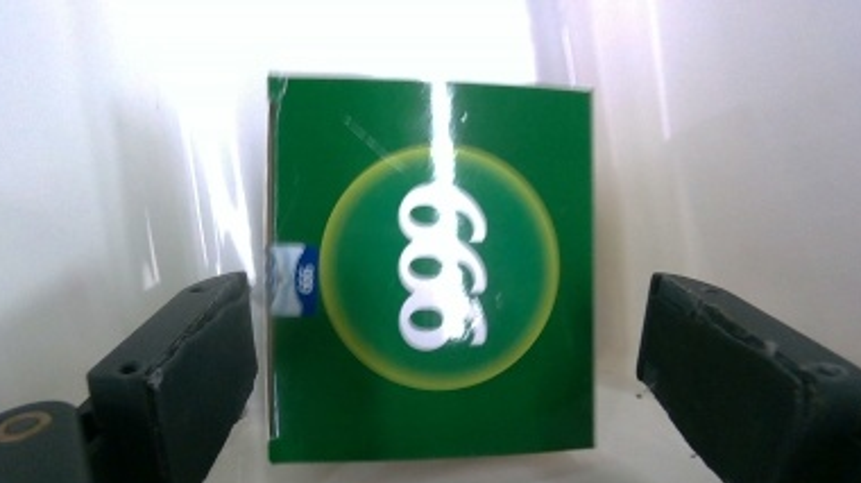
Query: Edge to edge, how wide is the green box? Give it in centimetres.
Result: about 7.4 centimetres
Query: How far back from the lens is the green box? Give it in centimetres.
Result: about 11.3 centimetres
